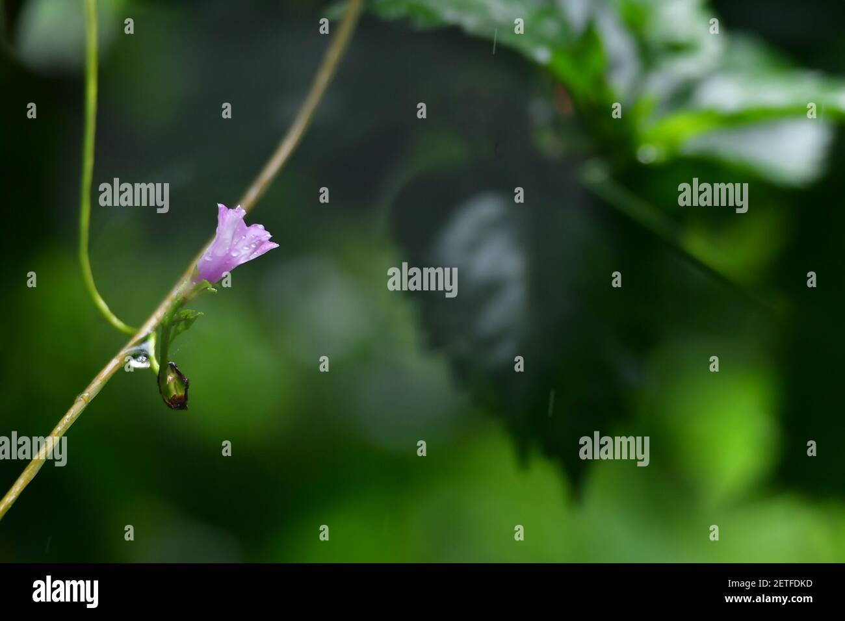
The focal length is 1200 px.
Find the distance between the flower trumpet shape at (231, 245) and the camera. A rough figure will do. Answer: 0.25 metres
